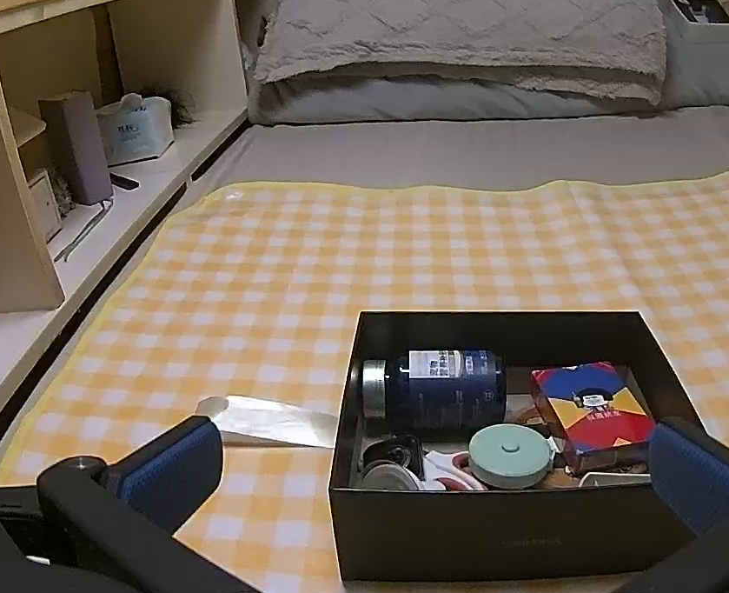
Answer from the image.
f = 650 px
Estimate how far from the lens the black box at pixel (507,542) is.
305 mm
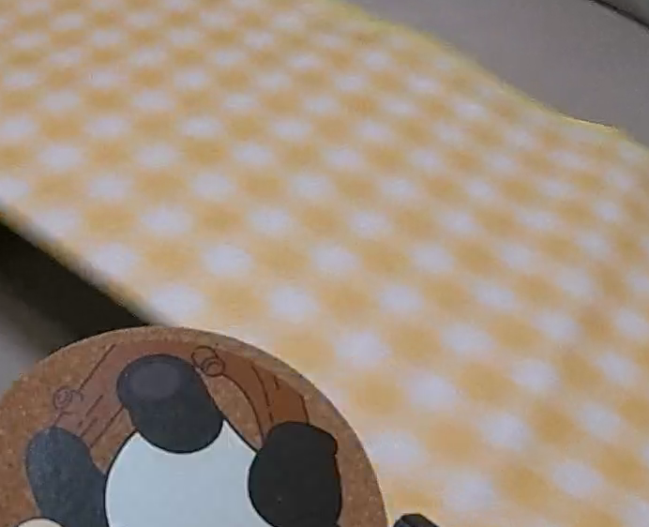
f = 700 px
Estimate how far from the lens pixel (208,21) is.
516 mm
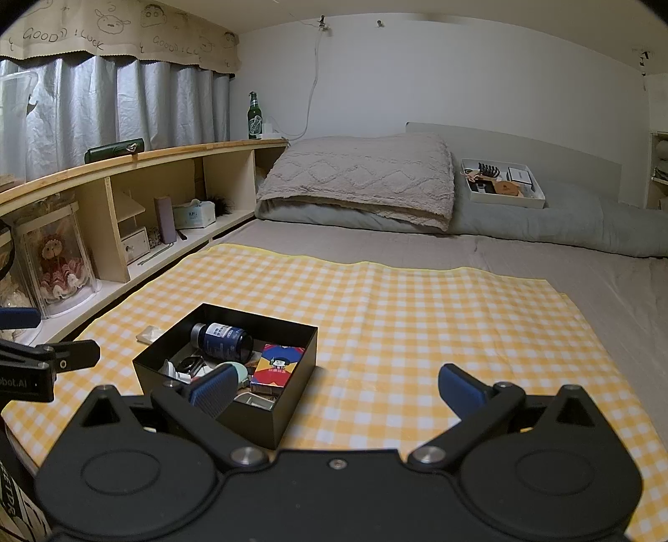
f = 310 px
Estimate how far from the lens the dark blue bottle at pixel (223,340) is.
430 mm
